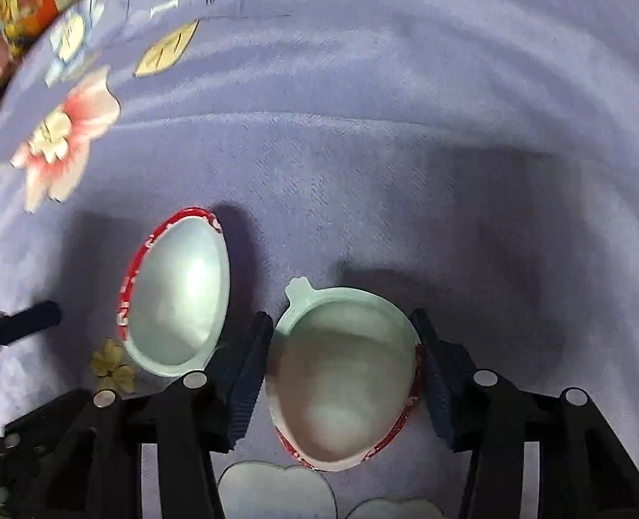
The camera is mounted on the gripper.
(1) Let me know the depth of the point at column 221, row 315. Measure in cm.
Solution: Approximately 11.3 cm.
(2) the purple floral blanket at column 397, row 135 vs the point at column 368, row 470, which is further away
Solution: The purple floral blanket at column 397, row 135.
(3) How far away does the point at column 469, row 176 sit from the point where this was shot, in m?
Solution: Approximately 0.127 m.
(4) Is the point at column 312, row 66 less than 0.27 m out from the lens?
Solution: Yes.
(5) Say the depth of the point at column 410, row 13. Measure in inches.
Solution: Approximately 5.7 in.
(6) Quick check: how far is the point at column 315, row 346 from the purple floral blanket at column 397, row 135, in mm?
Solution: Approximately 100 mm.
